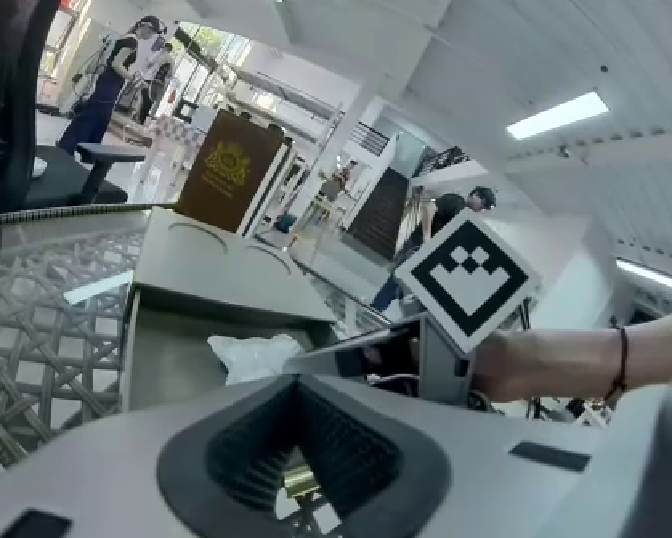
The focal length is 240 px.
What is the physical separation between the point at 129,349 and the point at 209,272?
0.125 m

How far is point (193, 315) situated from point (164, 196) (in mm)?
2604

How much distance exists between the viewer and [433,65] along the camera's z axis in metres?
2.309

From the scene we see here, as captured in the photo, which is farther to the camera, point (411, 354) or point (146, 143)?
point (146, 143)

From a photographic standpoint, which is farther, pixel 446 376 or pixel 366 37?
pixel 366 37

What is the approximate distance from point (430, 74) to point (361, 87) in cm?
104.4

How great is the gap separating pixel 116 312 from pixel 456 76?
3.536m

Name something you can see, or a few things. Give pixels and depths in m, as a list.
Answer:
- box floor (185, 354): 0.179 m
- tissue (254, 355): 0.194 m

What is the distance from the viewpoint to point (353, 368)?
0.161m

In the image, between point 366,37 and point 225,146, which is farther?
point 366,37

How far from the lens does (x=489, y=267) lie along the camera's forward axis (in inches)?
5.17

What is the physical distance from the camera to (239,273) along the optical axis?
10.70 inches

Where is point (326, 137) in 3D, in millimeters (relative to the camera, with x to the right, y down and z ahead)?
(-101, -1992, 3380)

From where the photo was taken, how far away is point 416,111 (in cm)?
323.1

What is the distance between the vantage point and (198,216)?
0.405 m

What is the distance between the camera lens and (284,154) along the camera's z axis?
1.316 ft

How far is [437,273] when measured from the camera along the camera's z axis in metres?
0.139

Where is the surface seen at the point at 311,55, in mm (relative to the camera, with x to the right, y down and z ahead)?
(-251, -3279, 2952)
